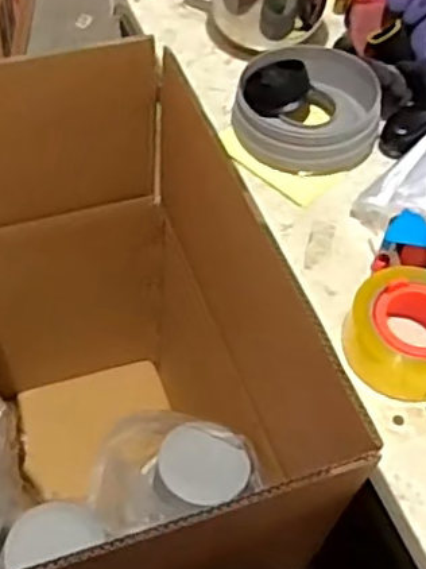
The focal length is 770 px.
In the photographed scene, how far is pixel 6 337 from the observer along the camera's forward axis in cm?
116.8

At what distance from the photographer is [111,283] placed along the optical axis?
3.729ft

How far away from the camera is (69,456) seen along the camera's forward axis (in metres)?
1.241

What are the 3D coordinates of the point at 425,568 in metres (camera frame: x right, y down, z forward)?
(0.161, 0.215, 0.592)

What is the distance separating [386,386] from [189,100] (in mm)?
338

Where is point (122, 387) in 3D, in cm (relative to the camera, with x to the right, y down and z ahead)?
(-15.2, 17.1, 127.7)

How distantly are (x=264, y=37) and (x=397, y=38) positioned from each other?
5.94 inches

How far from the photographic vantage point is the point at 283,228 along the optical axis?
2.498ft

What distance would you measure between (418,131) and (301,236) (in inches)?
7.38

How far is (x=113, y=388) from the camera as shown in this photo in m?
1.276

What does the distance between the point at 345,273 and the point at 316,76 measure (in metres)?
0.236

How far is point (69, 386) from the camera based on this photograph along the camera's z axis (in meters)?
1.263

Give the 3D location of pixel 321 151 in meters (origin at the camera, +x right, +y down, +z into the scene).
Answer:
(0.112, -0.138, 0.799)

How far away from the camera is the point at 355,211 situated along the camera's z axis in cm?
78.9

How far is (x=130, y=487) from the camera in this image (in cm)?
87.6

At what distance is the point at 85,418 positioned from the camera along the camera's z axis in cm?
125.5

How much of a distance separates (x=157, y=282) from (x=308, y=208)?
0.403 metres
